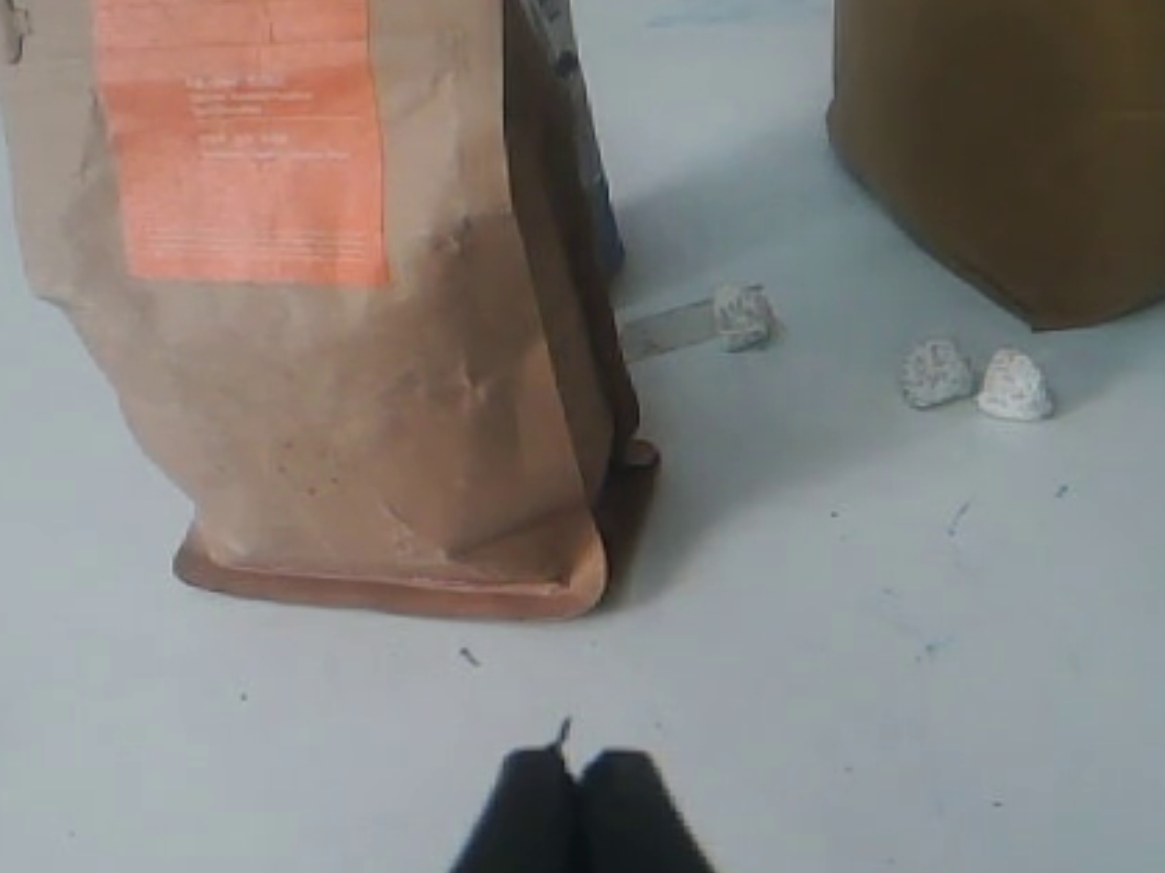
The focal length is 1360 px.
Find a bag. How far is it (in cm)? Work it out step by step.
Position in the image: (301, 209)
Edges: (62, 306), (574, 166)
Size in pixels = √((574 - 62)² + (306 - 166)²) = 531 px
Actual size ≈ 10.5 cm
Depth = focal length × actual size / size in pixels = 1360 × 10.5 / 531 = 26.9 cm
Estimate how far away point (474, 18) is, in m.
0.229
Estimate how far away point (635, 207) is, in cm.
47.9
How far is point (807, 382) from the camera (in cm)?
38.1
